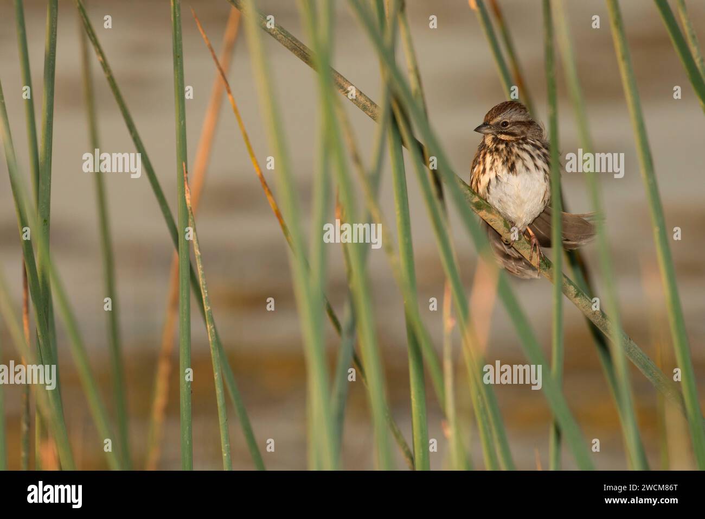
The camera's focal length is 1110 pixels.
Planning a pinch grasp on the green reed stem located at [107, 267]: how wide is it? [m]
=> Probably around 0.006 m.
